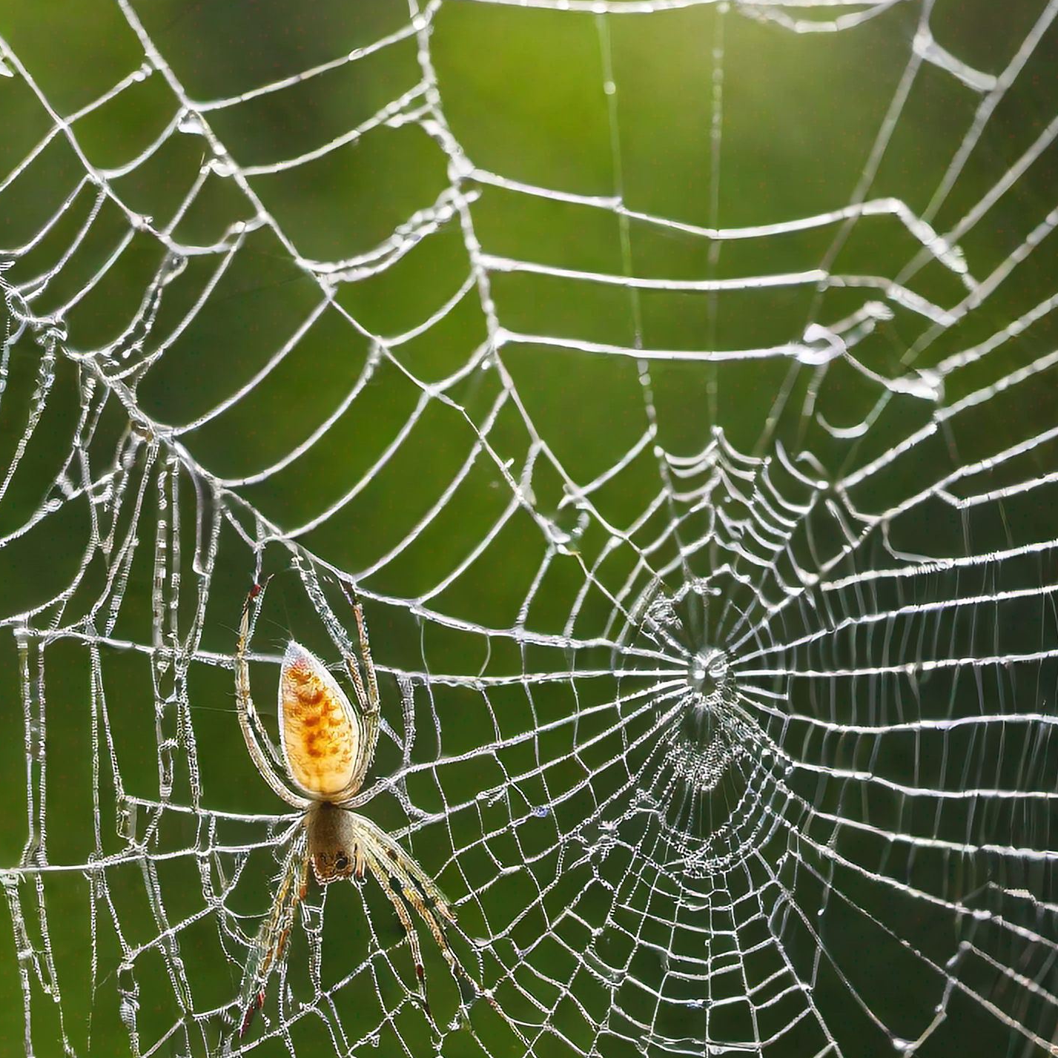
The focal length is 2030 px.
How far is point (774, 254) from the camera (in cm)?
14.1
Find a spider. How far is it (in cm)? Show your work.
Position in the image: (333, 807)
Endpoints: (265, 579), (428, 1012)
Size in the image = sqrt((428 - 265)^2 + (1012 - 579)^2) = 463 px
Real size ≈ 2.5 cm
Distance from the camera = focal length * real size / size in the image = 2030 * 2.5 / 463 = 11.0 cm
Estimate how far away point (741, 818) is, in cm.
12.7
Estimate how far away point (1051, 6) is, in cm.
11.6
